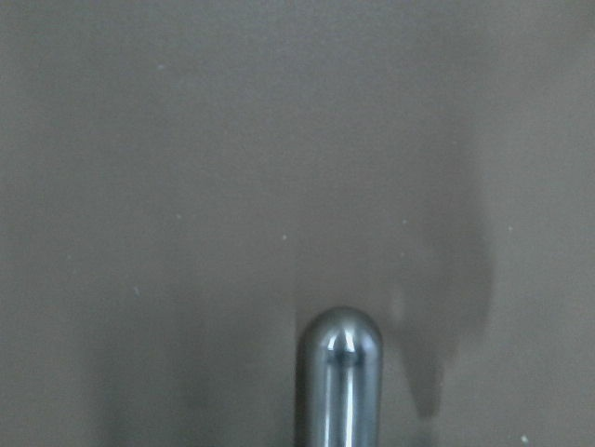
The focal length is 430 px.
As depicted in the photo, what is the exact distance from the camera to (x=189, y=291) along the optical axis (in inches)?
5.62

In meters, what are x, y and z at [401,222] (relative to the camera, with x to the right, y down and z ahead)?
(0.034, 0.000, 0.142)

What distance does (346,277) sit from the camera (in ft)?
0.476

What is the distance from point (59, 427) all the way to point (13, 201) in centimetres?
8.2

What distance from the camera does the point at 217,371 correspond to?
0.150 meters

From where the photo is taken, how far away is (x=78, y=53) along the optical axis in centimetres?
12.4

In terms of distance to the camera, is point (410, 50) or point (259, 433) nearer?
point (410, 50)

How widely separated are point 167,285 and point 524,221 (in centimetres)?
12.1

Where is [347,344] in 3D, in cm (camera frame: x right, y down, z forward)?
(1.6, 4.0, 14.0)

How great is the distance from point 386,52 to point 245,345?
0.105 metres

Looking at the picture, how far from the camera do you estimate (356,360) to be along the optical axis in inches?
5.50

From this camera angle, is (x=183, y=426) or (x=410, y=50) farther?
(x=183, y=426)

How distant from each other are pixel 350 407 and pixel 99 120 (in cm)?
11.9

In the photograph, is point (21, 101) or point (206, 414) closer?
point (21, 101)

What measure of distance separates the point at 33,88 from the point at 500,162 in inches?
5.69

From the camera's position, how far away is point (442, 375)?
15.6 cm

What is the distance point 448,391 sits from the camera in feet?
0.518

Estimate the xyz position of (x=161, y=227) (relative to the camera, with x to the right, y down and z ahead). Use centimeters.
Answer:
(-4.4, 0.2, 13.7)

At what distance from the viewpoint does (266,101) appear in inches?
5.12

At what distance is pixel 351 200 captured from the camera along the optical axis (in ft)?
0.455

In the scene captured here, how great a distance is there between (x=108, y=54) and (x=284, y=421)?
13.5 cm
